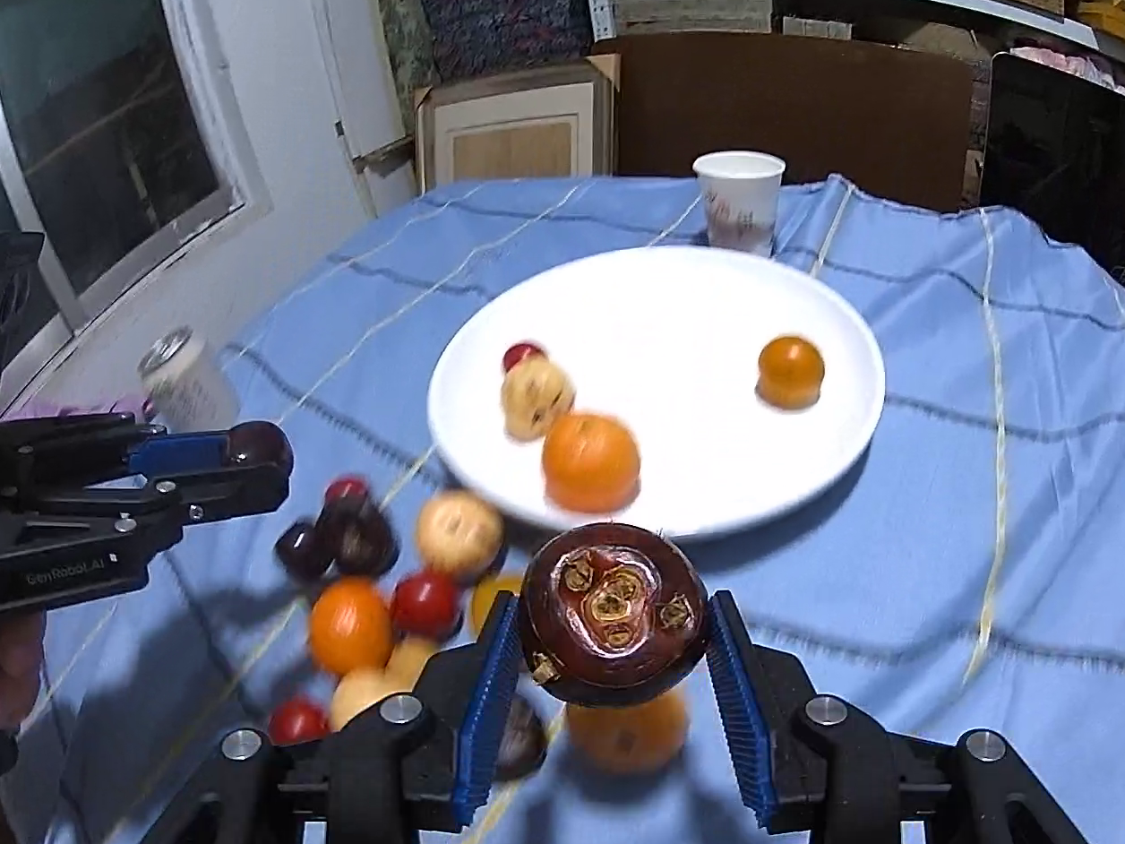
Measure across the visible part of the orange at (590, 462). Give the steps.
True size ≈ 4.4 cm
Endpoints: (542, 462), (639, 462)
Size in the image = 639 - 542 = 97 px
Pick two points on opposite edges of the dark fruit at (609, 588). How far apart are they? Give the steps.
True size ≈ 3.9 cm
Endpoints: (603, 523), (621, 705)
Size in the image = sqrt((621 - 603)^2 + (705 - 523)^2) = 183 px
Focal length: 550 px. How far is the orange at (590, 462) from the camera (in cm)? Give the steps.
Depth = focal length * true size / size in the image = 550 * 4.4 / 97 = 24.9 cm
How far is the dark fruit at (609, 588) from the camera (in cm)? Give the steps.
Depth = focal length * true size / size in the image = 550 * 3.9 / 183 = 11.7 cm
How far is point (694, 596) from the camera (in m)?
0.114
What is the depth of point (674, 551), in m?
0.119
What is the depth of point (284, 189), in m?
1.142
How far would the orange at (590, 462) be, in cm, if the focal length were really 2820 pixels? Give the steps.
Depth = focal length * true size / size in the image = 2820 * 4.4 / 97 = 127.9 cm
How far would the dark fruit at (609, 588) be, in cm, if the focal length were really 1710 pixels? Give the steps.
Depth = focal length * true size / size in the image = 1710 * 3.9 / 183 = 36.4 cm
